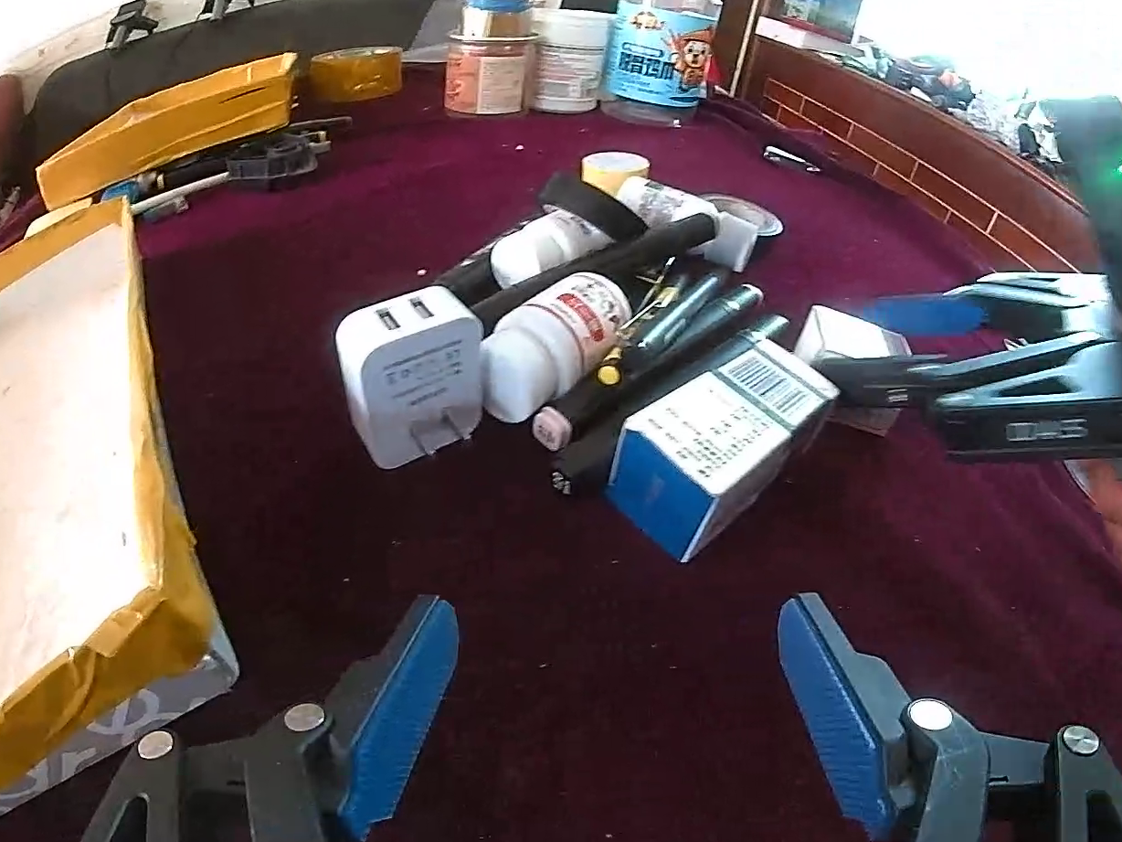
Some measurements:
Operator: Give the depth of the white pill bottle located at <560, 334> relative to the camera.
A. 0.12 m
B. 0.18 m
Robot: B
Operator: Distance from the box located at <692, 458> to the white pill bottle located at <560, 334>?
A. 0.04 m
B. 0.07 m
Robot: B
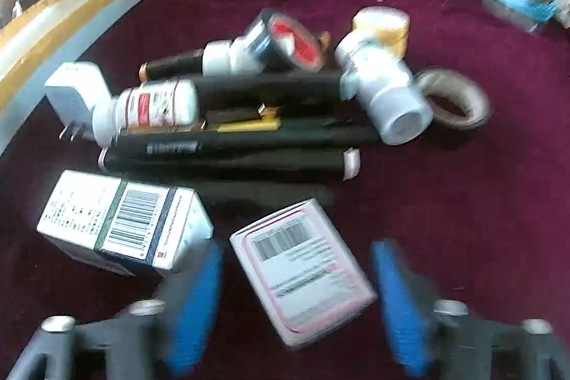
Operator: Give the depth of the box located at <308, 284> relative to the camera.
A. 0.10 m
B. 0.17 m
C. 0.42 m
D. 0.26 m
Robot: A
